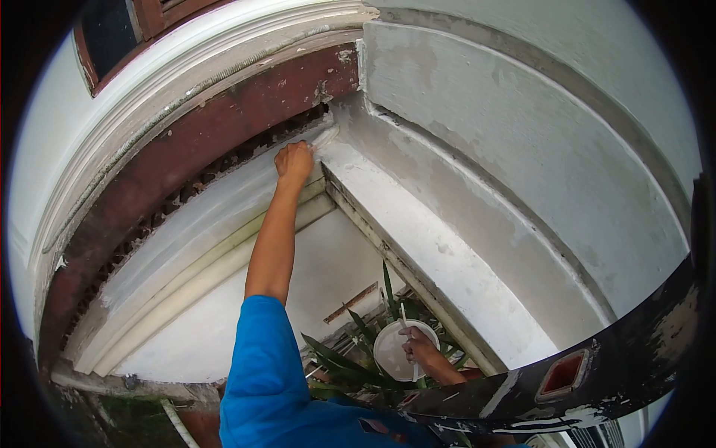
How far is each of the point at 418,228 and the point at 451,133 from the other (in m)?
0.212

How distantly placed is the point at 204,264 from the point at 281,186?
1.374ft

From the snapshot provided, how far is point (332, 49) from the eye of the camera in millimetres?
276

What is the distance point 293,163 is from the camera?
0.442m

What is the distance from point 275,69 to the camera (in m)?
0.254

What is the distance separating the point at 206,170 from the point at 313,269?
34.56 inches

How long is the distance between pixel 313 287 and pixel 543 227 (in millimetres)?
1313

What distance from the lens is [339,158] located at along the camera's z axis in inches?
22.75

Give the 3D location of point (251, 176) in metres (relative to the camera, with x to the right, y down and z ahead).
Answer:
(-0.276, -0.142, 0.533)

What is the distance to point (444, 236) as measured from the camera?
1.443ft

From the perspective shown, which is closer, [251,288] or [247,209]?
[251,288]

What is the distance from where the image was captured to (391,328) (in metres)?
0.614

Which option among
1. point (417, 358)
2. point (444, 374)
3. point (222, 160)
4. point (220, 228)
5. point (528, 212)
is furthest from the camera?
point (220, 228)

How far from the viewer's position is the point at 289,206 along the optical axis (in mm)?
409

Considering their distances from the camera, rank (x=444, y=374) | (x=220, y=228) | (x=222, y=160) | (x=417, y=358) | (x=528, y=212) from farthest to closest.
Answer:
(x=220, y=228) > (x=222, y=160) > (x=417, y=358) > (x=444, y=374) > (x=528, y=212)

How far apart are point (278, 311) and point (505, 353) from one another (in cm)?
40.1

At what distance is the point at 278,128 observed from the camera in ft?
1.670

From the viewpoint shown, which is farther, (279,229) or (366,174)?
(366,174)

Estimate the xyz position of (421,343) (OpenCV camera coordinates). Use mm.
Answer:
(123, 220, 399)

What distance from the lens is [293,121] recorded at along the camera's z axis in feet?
1.717

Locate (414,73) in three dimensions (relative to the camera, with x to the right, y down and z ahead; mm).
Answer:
(83, -233, 270)

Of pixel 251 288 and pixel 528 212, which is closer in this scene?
pixel 528 212

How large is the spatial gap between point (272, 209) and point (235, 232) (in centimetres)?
25.8
